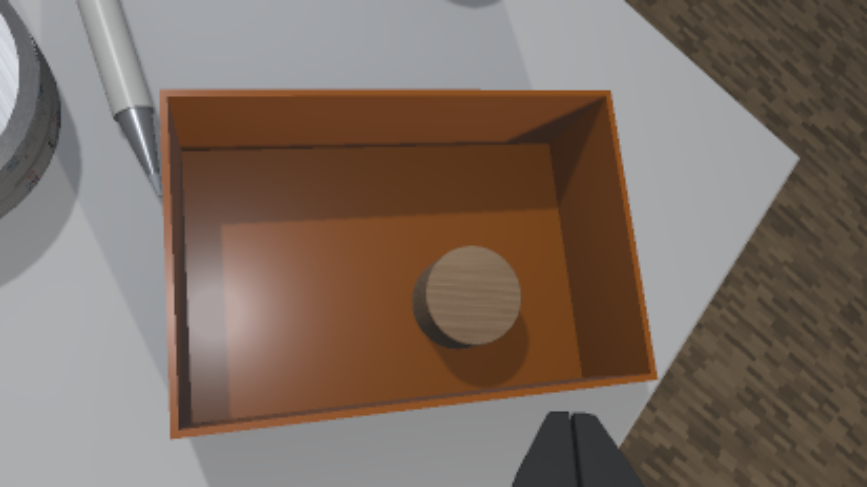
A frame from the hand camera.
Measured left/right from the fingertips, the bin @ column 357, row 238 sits 60 millimetres left.
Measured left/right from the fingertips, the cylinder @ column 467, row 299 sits 21 millimetres left.
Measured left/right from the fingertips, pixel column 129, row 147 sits 136 millimetres left.
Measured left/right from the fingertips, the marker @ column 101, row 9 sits 144 millimetres left.
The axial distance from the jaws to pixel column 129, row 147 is 116 millimetres.
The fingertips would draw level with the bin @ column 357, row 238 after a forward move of 111 millimetres.
